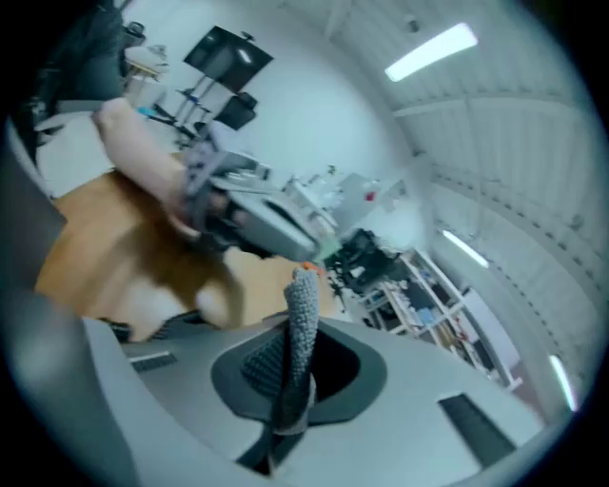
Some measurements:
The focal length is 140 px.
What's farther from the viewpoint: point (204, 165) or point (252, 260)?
Point (252, 260)
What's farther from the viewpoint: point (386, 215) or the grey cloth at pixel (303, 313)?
Point (386, 215)
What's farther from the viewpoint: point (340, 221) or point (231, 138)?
Point (340, 221)
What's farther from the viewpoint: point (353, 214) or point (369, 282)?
Point (353, 214)
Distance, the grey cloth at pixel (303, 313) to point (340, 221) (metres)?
2.203 m
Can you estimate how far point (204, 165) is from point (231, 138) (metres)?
0.041 m
